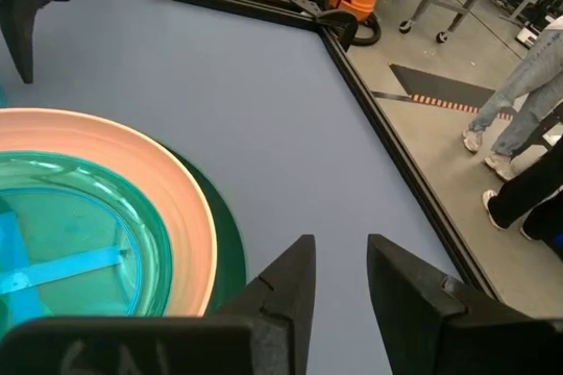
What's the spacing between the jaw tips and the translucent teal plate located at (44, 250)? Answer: 18.3 cm
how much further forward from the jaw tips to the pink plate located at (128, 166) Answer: 12.2 cm
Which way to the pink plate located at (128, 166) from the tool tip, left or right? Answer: left
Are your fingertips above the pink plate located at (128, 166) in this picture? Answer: no
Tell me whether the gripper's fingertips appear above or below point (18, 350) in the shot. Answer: above
